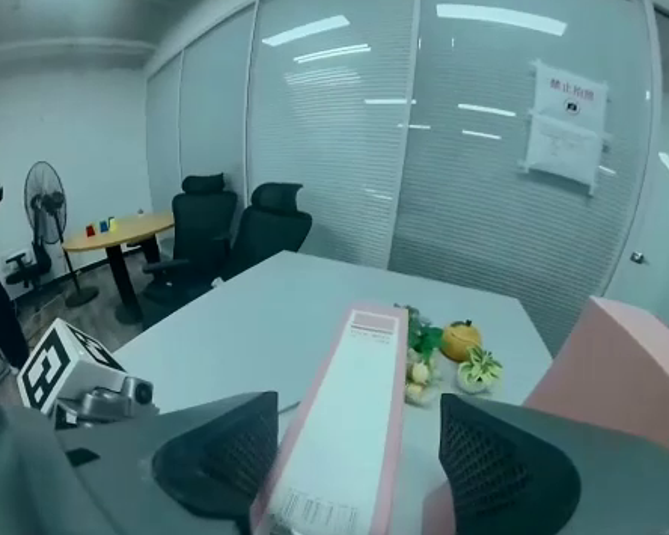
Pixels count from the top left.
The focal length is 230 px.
which of the point at (195, 183) and the point at (460, 198) does the camera see from farther away
The point at (195, 183)
Distance from camera: which is greater, the point at (213, 160) or the point at (198, 336)?
The point at (213, 160)
Give me the depth of the point at (454, 210).
95.2 cm
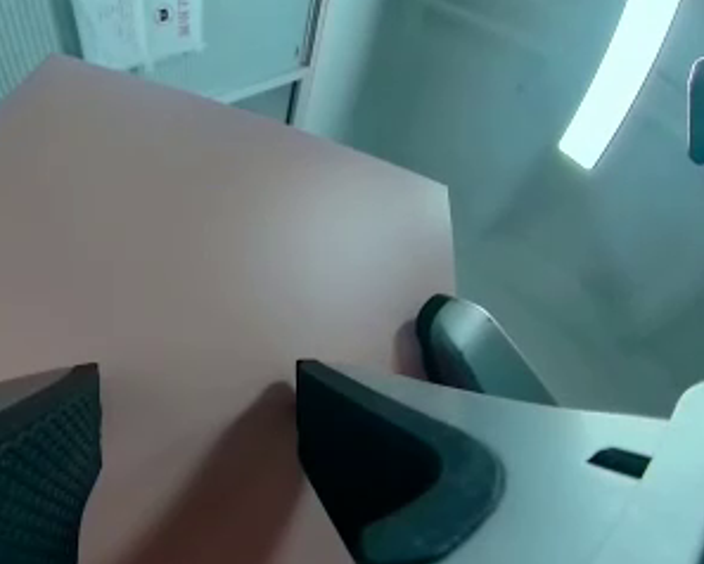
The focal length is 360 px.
which of the point at (468, 126) and the point at (88, 470) does the camera see from farther away
The point at (468, 126)
Distance from camera: which is greater, the point at (477, 117) or the point at (169, 62)?
The point at (477, 117)
Give me the depth of the point at (250, 39).
120.7 cm
